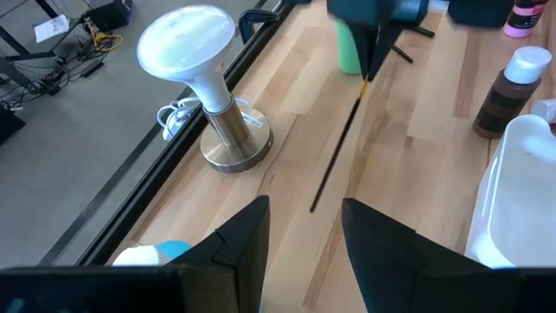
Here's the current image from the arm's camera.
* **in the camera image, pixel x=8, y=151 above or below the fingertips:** above
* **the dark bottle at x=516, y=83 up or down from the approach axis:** up
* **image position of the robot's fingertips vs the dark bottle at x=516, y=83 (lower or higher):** lower
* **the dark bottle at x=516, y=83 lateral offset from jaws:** right 0.207 metres
